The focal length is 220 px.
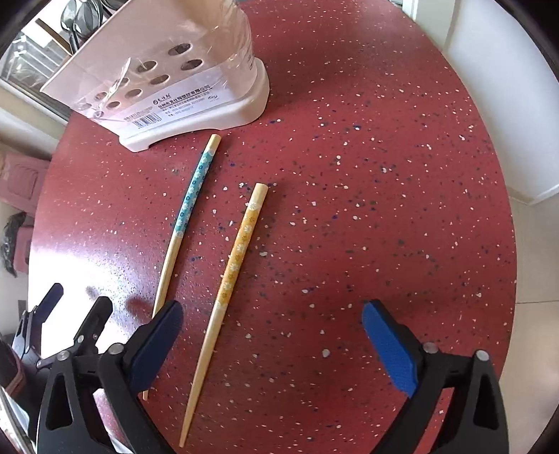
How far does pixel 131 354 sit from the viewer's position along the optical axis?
5.7cm

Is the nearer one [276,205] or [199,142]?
[276,205]

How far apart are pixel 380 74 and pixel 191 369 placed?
0.271m

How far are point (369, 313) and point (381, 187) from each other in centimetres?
7.2

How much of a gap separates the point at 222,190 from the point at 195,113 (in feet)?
0.207

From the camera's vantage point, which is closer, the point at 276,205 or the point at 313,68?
the point at 276,205

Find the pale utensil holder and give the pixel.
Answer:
(193, 86)

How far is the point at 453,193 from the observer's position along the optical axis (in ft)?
0.354

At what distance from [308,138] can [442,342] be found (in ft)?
0.512

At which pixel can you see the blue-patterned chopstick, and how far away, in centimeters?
[187,211], 13.9 centimeters

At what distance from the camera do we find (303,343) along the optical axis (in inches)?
4.33

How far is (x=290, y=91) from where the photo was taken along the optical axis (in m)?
0.149

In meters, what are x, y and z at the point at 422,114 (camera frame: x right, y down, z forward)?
(0.108, -0.086, 0.123)

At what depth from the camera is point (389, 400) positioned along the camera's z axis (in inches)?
3.54

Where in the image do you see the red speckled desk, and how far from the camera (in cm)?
(385, 175), 12.0 cm

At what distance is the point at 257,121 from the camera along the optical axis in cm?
14.8

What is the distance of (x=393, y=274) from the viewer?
10.8 cm

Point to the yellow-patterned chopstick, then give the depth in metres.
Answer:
[226,286], 0.123 metres

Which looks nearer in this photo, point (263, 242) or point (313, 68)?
point (263, 242)

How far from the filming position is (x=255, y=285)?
12.3 centimetres

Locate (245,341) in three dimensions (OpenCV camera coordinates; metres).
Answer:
(-0.020, 0.068, 0.117)
